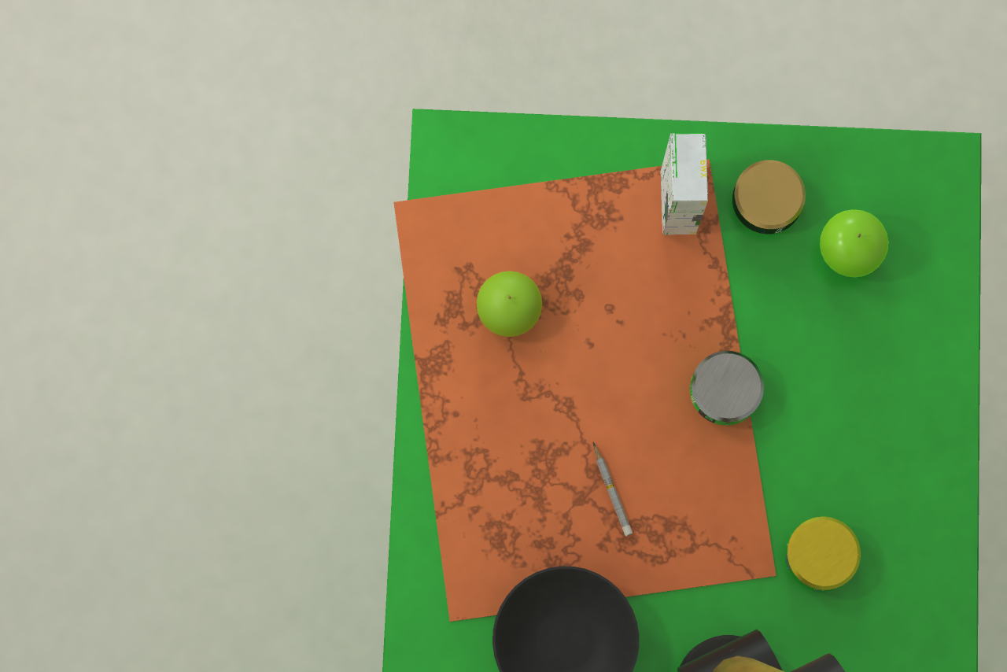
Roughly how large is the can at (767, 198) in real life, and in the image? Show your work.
Real size ≈ 9.0 cm
Edge pixels: (752, 230), (785, 164)
Size in the image = √((785 - 752)² + (230 - 164)²) = 74 px
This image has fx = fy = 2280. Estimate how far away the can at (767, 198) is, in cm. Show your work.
Depth = focal length · real size / size in the image = 2280 · 9.0 / 74 = 277.3 cm
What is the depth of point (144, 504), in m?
3.481
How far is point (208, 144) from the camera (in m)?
3.583
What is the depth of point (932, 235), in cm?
274.4
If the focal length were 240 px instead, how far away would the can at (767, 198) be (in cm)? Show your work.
Depth = focal length · real size / size in the image = 240 · 9.0 / 74 = 29.2 cm
